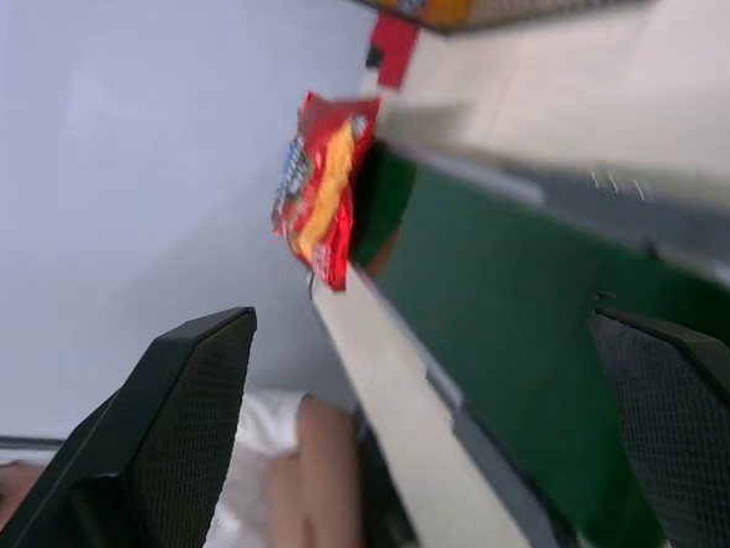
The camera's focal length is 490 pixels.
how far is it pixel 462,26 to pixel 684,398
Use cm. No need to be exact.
~41 cm

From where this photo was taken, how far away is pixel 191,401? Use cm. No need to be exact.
The camera is 7 cm from pixel 191,401.

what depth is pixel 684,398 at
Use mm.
Maybe 71 mm.

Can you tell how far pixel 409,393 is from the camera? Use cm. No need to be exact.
Estimated at 39 cm.

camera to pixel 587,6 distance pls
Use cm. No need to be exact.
About 28 cm.

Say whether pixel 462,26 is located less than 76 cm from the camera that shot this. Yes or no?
Yes.

